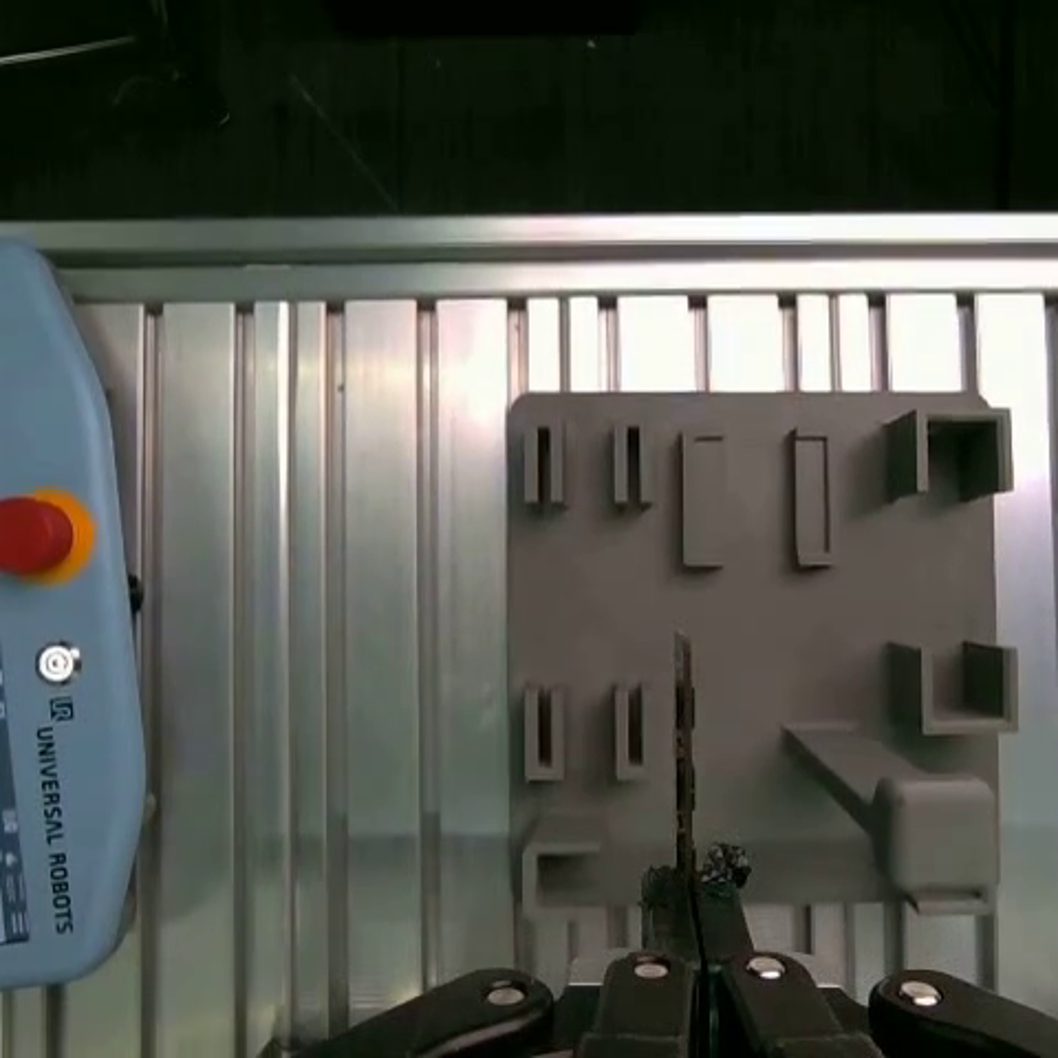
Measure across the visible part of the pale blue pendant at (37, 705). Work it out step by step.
Real size ≈ 28.7 cm
Edges: (37, 254), (37, 984)
Size in the image = 984 - 254 = 730 px
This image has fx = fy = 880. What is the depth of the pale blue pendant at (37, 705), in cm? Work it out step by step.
Distance from the camera = focal length · real size / size in the image = 880 · 28.7 / 730 = 34.6 cm
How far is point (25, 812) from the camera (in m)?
0.334
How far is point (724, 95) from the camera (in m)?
1.189
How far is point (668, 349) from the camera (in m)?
0.381
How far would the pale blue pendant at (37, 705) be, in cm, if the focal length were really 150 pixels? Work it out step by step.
Distance from the camera = focal length · real size / size in the image = 150 · 28.7 / 730 = 5.9 cm
